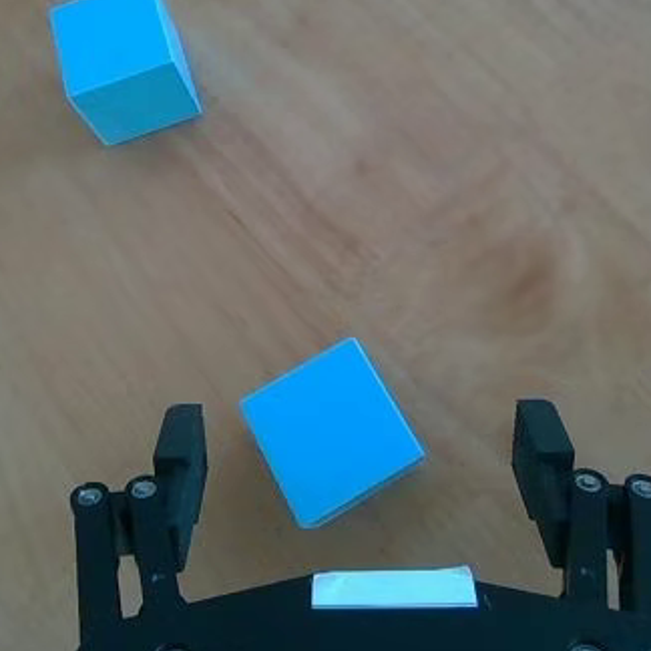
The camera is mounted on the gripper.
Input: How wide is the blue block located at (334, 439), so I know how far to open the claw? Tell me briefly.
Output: About 2.9cm, judging by the image.
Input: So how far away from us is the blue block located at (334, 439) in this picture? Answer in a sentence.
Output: The blue block located at (334, 439) sits about 16.8cm away.
